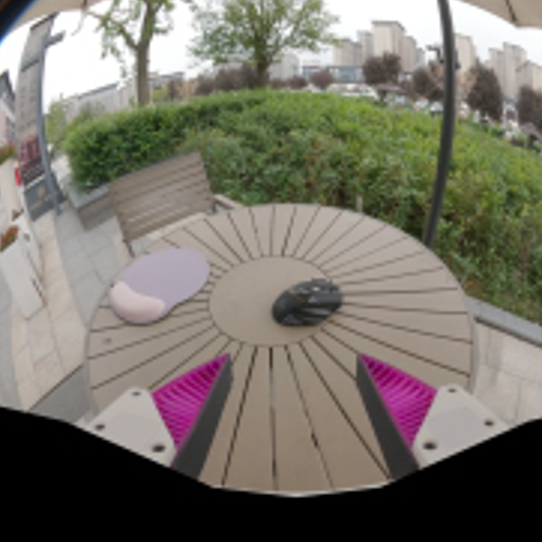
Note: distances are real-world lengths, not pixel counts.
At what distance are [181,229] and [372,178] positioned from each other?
1516 millimetres

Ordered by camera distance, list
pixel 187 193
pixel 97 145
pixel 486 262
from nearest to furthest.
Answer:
pixel 187 193
pixel 486 262
pixel 97 145

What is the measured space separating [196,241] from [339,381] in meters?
0.512

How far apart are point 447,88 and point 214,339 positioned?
3.450 ft

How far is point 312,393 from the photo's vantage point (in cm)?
34.5

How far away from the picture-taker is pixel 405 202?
5.040 ft

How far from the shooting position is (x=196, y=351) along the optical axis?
16.42 inches

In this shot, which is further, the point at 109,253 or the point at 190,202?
the point at 109,253

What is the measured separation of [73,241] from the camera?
2404mm

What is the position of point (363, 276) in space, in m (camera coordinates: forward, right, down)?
(0.529, 0.194, 0.014)

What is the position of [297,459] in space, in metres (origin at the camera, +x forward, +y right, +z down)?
(0.268, 0.027, 0.242)

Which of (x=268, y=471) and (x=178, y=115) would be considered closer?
(x=268, y=471)

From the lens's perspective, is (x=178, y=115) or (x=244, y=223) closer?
(x=244, y=223)

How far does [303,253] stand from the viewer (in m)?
0.609

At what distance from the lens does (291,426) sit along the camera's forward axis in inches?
12.10

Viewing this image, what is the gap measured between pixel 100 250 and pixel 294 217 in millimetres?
2258

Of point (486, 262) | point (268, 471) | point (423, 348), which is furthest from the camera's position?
point (486, 262)

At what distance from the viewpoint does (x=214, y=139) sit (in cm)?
249.9

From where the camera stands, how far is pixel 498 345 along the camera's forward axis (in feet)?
3.479

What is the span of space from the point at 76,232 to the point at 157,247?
2906mm

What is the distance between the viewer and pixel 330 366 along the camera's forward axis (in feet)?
1.236

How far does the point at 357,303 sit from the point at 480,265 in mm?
1484

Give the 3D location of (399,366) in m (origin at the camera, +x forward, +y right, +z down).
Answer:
(0.356, 0.197, 0.153)
